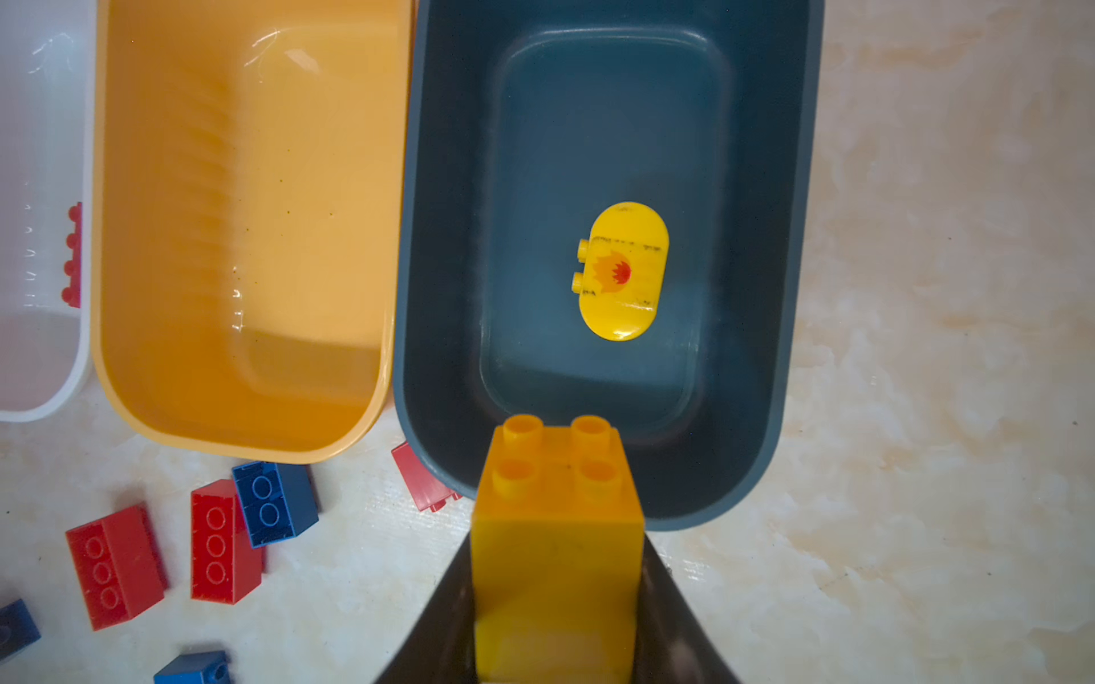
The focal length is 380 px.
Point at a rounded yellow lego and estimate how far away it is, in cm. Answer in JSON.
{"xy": [625, 250], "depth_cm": 18.6}
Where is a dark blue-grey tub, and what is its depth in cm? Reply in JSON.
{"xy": [579, 105], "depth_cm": 22.0}
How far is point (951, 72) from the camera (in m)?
0.196
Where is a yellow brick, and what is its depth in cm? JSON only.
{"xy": [556, 518], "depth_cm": 7.0}
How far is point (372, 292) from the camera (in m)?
0.239
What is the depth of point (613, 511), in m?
0.072
